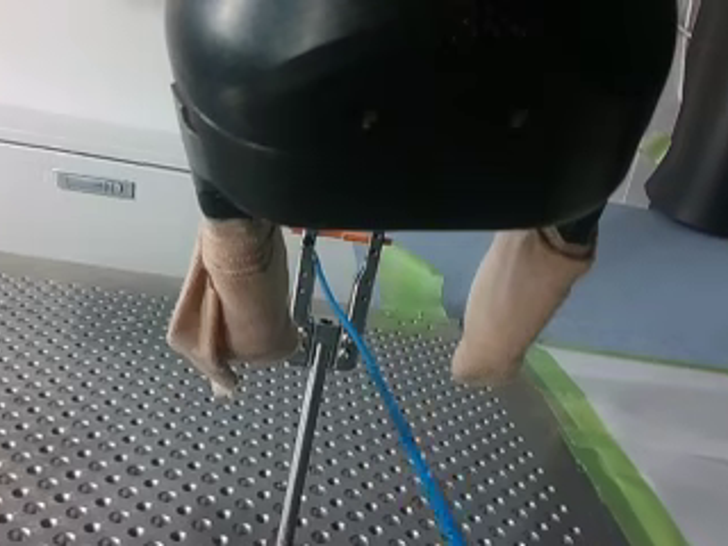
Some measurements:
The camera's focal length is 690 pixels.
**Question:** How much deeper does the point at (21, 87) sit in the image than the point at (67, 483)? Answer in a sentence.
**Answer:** The difference in camera distance, the point at (21, 87) minus the point at (67, 483), is 867 mm.

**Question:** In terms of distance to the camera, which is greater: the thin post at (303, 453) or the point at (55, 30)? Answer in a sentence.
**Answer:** Between the thin post at (303, 453) and the point at (55, 30), the more distant from the lens is the point at (55, 30).

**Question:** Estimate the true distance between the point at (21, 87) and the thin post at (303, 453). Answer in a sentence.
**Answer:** The actual distance between the point at (21, 87) and the thin post at (303, 453) is close to 1156 mm.

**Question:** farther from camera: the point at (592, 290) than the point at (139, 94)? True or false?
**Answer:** false

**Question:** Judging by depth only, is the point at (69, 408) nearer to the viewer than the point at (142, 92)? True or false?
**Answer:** true

